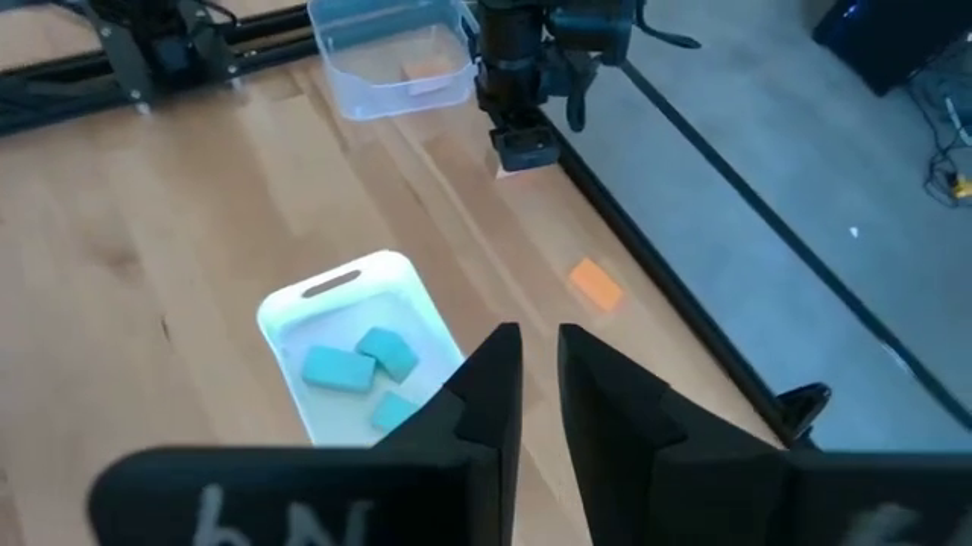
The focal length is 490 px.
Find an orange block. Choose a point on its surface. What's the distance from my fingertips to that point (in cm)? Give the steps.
Where the fingertips would meet: pixel (532, 356), depth ~ 10.9 cm
Orange block: pixel (596, 282), depth ~ 57.3 cm
Forward = object depth - fingertip depth = 57.3 - 10.9 = 46.4 cm
Right of the fingertips ~ 12.0 cm
Down from the fingertips ~ -0.7 cm
Total distance = sqrt(forward**2 + right**2 + down**2) = sqrt(46.4**2 + 12.0**2 + (-0.7)**2) = 47.9 cm
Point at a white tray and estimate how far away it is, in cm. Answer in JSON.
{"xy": [369, 294], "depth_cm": 50.5}
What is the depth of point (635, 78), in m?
2.099
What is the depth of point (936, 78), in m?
2.407
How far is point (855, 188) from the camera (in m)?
2.021
